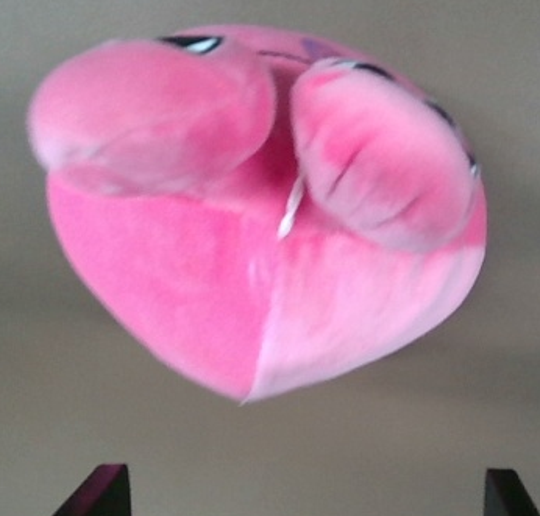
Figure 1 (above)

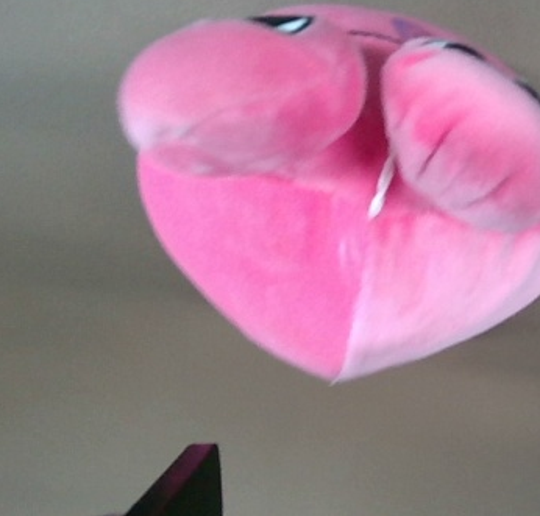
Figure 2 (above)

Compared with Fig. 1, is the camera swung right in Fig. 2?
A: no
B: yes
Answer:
A: no
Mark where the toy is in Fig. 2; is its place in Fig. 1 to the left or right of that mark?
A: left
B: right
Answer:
A: left
